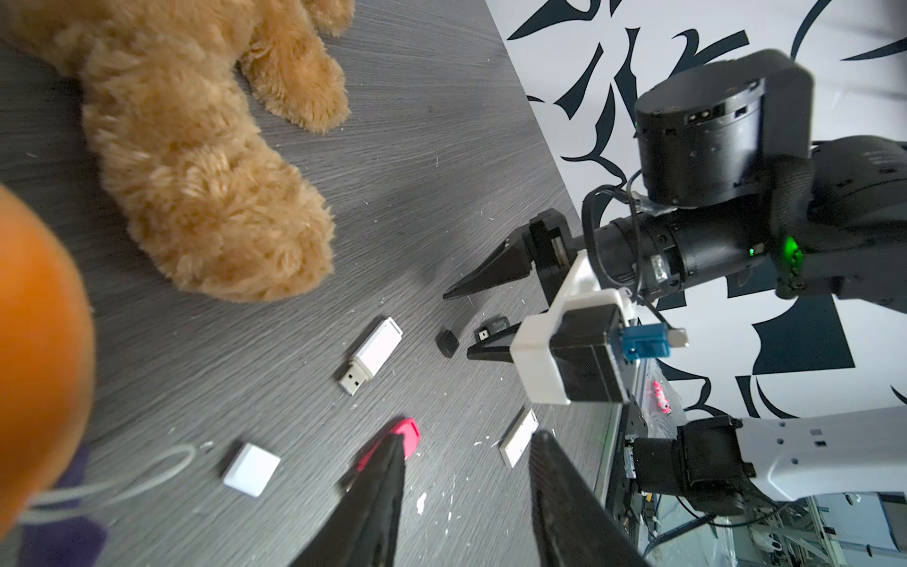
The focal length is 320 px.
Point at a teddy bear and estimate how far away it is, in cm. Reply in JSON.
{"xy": [231, 223], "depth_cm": 11.3}
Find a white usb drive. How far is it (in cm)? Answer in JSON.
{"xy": [382, 341], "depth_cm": 21.6}
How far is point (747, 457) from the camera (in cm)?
34.0
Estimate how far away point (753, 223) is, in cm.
18.6
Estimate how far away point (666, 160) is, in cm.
17.1
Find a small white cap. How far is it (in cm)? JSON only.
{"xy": [250, 471], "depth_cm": 14.6}
